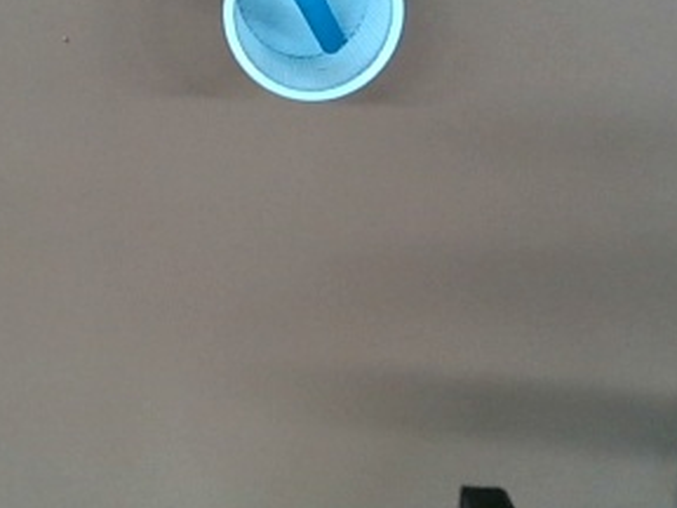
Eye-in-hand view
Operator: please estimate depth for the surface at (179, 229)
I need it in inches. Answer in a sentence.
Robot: Relative to the camera, the surface at (179, 229) sits at a depth of 23.0 inches.
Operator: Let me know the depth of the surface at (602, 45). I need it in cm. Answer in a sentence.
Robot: The depth of the surface at (602, 45) is 56.5 centimetres.
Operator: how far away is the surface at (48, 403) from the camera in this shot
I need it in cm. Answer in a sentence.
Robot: In camera coordinates, the surface at (48, 403) has a depth of 62.5 centimetres.
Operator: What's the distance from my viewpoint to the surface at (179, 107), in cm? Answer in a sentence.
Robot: The surface at (179, 107) is at a depth of 55.5 centimetres.
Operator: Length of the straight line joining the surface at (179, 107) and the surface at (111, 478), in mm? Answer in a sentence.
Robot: The vector from the surface at (179, 107) to the surface at (111, 478) has a length of 277 millimetres.
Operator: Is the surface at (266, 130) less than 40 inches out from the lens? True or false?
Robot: True
